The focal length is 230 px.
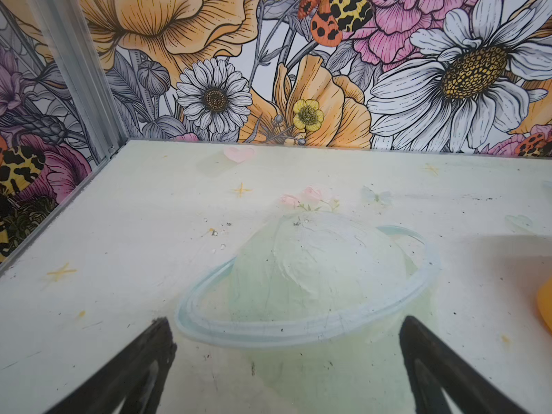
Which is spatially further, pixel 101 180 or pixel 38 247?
pixel 101 180

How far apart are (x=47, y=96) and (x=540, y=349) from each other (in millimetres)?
621

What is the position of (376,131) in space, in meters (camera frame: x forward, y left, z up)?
(0.440, -0.199, 0.138)

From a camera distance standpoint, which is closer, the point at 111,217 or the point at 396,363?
the point at 396,363

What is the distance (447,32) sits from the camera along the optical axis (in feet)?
1.12

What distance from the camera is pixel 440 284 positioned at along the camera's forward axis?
0.747ft

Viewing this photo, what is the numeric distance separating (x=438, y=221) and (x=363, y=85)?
0.24m

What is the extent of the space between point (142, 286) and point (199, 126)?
307 mm

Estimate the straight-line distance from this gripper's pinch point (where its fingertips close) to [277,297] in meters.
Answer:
0.12

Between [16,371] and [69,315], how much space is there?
0.04 metres

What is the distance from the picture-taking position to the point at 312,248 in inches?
10.01

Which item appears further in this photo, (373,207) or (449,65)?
(449,65)

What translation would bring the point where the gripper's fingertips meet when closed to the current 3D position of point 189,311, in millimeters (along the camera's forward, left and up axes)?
(105, 78, -34)

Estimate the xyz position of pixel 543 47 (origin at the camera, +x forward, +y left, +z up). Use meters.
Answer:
(0.345, -0.437, 0.243)

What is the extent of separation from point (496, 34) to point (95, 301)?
2.012ft

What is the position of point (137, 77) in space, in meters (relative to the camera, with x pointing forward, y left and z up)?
(0.396, 0.229, 0.202)

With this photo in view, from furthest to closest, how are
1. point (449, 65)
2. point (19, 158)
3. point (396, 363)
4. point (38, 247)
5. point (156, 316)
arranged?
point (449, 65) > point (19, 158) > point (38, 247) > point (156, 316) > point (396, 363)

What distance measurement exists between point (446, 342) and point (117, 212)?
0.36 meters

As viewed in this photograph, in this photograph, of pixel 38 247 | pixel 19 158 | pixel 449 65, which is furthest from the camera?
pixel 449 65

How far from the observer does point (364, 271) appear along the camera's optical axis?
0.23 metres

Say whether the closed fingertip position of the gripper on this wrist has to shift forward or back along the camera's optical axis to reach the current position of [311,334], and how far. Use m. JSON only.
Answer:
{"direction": "forward", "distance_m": 0.093}

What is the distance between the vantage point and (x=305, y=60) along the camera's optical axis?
373 mm

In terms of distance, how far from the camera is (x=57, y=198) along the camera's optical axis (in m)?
0.35

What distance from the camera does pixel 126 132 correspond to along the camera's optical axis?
0.45 meters

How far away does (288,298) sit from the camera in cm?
21.2

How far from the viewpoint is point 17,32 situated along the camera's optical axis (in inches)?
11.90

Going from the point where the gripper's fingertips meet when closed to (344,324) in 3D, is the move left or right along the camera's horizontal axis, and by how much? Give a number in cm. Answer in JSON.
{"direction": "right", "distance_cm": 5.3}
